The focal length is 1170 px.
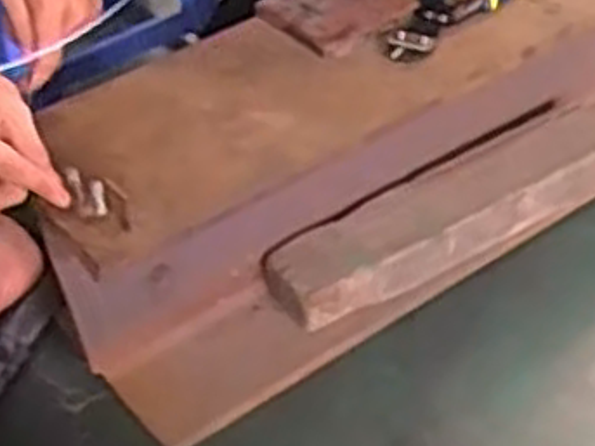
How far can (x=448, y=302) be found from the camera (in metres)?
1.011

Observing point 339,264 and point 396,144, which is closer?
point 339,264

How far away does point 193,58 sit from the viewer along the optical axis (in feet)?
3.185

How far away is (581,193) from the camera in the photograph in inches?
41.34

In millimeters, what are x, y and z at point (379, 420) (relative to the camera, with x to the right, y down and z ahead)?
(62, 149, 894)

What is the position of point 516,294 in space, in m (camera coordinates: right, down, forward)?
(0.189, 0.062, 1.012)

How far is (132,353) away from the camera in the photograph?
37.69 inches

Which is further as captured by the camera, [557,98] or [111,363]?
[557,98]

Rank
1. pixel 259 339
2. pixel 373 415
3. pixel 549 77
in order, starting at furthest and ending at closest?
pixel 549 77, pixel 259 339, pixel 373 415

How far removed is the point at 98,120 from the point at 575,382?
16.91 inches

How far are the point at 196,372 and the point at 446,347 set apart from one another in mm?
206

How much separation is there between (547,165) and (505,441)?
26.7 cm

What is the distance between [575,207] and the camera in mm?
1062

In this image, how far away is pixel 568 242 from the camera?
3.444 ft

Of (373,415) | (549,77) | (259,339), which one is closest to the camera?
(373,415)

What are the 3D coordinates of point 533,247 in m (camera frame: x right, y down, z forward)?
(0.213, 0.022, 1.053)

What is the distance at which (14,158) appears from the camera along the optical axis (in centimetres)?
83.3

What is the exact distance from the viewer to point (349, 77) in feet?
3.025

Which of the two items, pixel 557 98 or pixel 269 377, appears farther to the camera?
pixel 557 98

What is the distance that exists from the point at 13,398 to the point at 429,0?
1.558ft

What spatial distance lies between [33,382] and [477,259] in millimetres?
389

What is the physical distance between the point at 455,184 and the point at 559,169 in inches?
3.71

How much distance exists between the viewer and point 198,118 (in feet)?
2.919
